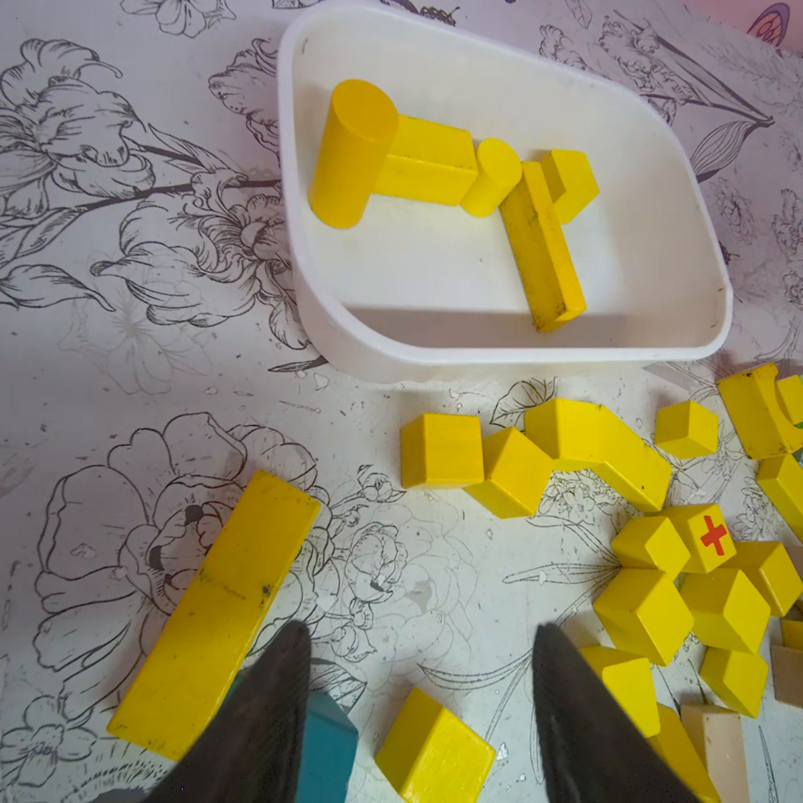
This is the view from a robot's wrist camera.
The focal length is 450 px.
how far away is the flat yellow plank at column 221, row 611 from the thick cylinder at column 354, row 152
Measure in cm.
18.0 cm
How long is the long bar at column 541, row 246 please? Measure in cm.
8.7 cm
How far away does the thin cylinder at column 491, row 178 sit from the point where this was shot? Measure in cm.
25.6 cm
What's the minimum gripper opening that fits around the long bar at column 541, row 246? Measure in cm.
3.1 cm
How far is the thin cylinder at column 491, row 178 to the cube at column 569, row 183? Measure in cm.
6.0 cm
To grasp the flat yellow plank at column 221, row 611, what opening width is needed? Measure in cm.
2.9 cm
